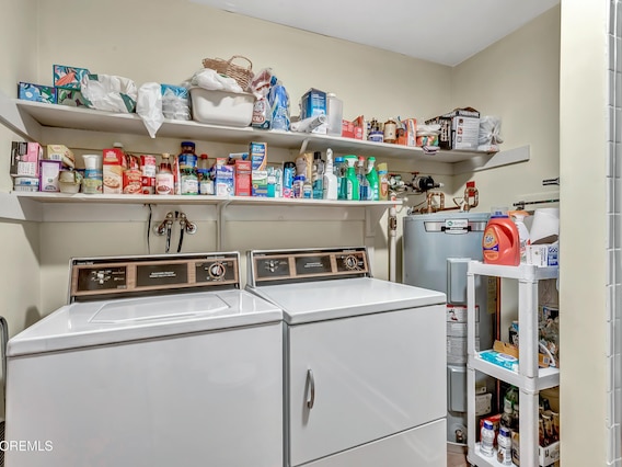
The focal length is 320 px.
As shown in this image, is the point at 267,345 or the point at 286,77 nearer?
the point at 267,345

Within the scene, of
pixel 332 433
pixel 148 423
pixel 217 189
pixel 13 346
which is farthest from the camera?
pixel 217 189

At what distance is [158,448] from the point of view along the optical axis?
1003 millimetres

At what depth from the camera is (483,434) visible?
5.80ft

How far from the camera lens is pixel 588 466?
138 cm

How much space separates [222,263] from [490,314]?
5.19 ft

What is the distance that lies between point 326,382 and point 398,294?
530 millimetres

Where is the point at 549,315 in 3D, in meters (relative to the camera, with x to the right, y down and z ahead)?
(1.26, 0.43, 1.78)

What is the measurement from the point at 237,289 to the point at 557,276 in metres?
1.53

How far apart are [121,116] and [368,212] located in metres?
1.55

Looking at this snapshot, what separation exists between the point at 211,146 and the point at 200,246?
22.5 inches

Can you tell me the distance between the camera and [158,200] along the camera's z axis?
4.85 feet

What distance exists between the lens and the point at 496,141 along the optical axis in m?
2.27

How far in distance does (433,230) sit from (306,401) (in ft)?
4.25

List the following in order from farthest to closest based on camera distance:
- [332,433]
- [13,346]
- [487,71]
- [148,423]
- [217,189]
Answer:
[487,71], [217,189], [332,433], [148,423], [13,346]

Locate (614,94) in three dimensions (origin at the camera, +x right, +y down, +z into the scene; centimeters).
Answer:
(118, -54, 132)

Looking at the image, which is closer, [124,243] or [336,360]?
[336,360]

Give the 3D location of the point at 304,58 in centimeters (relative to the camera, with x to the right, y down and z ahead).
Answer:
(-4, -112, 209)

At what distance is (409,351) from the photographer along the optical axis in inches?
56.9

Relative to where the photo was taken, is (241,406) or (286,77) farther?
(286,77)

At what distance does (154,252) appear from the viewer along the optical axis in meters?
1.70

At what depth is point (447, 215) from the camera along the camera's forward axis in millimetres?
2005

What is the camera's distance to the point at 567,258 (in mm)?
1458
